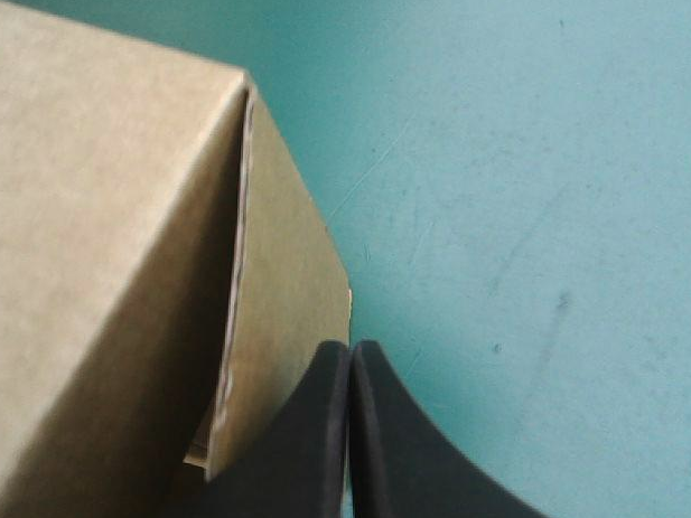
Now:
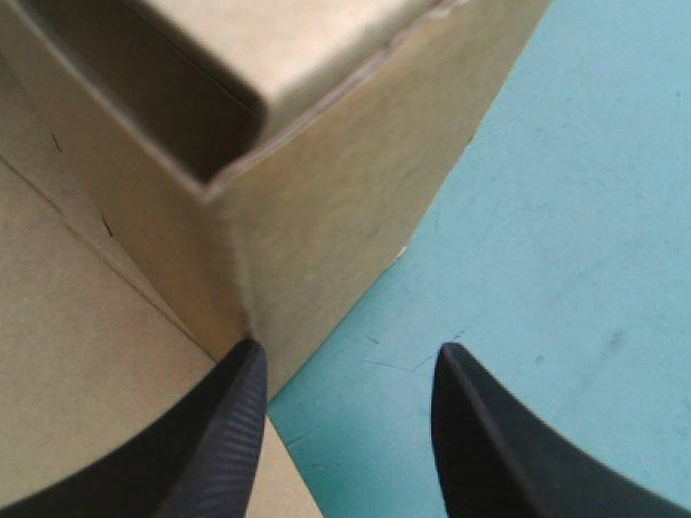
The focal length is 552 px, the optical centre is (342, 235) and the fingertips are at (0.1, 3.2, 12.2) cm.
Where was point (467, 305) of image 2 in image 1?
[418, 322]
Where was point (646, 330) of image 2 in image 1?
[591, 281]
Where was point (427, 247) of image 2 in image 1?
[365, 282]
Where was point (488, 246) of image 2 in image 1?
[420, 258]
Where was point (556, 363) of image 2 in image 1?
[513, 345]
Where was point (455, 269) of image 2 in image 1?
[396, 292]
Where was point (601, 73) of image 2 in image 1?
[478, 34]
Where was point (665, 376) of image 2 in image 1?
[621, 319]
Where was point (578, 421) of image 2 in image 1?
[549, 391]
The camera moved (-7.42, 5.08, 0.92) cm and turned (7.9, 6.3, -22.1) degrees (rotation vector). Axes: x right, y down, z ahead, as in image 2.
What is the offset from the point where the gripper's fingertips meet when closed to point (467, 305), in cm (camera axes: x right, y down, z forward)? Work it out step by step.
Same point in image 1: (418, 322)
Lens distortion: small
Corrected for the turn = (418, 322) rotated by (-7.9, -6.3, 22.1) degrees = (306, 411)
Shift in x = 306 - 467 = -161 px
Pixels from centre = 306 - 342 = -36 px
Depth = (focal length * move right - pixels from centre * move ahead) / shift = (552 * (-7.42) - (-36) * 0.92) / (-161) = (-4095.84 - (-33.12)) / (-161) = -4062.72 / (-161) = 25.2 cm
Right of the camera = (x - centre x) * depth / focal length = (467 - 342) * 25.2 / 552 = 5.7 cm
Down from the camera = (y - centre y) * depth / focal length = (305 - 235) * 25.2 / 552 = 3.2 cm
From the fingertips = (right, down, depth) - fingertips = (5.7, 3.2, 25.2) - (0.1, 3.2, 12.2) = (5.6, 0.0, 13.0) cm
Would the fingertips close on that exact spot? no
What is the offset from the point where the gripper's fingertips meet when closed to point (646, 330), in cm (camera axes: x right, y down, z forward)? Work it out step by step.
Same point in image 1: (591, 281)
Lens distortion: small
Corrected for the turn = (591, 281) rotated by (-7.9, -6.3, 22.1) degrees = (480, 433)
Shift in x = 480 - 646 = -166 px
Pixels from centre = 480 - 342 = 138 px
Depth = (focal length * move right - pixels from centre * move ahead) / shift = (552 * (-7.42) - 138 * 0.92) / (-166) = (-4095.84 - 126.96) / (-166) = -4222.8 / (-166) = 25.4 cm
Right of the camera: about 13.8 cm
Down from the camera: about 4.3 cm
From the fingertips = (right, down, depth) - fingertips = (13.8, 4.3, 25.4) - (0.1, 3.2, 12.2) = (13.7, 1.1, 13.2) cm
Would the fingertips close on that exact spot? no
